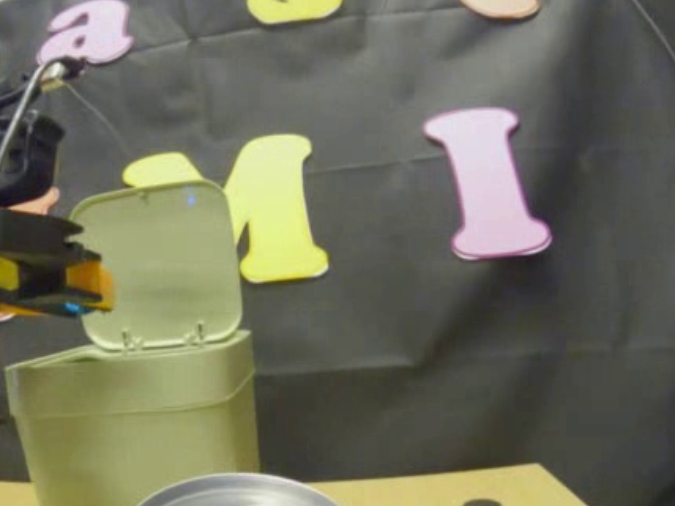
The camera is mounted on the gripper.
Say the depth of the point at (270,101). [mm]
898 millimeters.
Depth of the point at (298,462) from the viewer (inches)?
29.9 inches.
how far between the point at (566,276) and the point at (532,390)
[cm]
21.5 centimeters.
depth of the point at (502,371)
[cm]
75.8 centimeters.
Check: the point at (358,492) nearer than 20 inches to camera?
Nope.
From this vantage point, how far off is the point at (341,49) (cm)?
90.2 centimeters.
